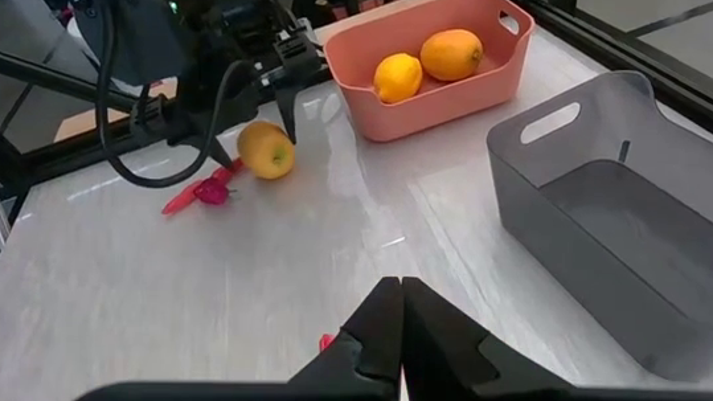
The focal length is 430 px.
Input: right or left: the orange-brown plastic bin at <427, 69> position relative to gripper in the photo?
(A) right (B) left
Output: (A)
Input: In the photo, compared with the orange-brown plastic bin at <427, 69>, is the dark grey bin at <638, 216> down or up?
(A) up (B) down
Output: (B)
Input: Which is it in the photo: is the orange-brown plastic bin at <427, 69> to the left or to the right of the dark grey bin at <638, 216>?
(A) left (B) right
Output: (A)
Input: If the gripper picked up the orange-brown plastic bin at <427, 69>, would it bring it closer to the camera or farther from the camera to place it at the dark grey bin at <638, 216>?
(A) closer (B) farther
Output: (A)
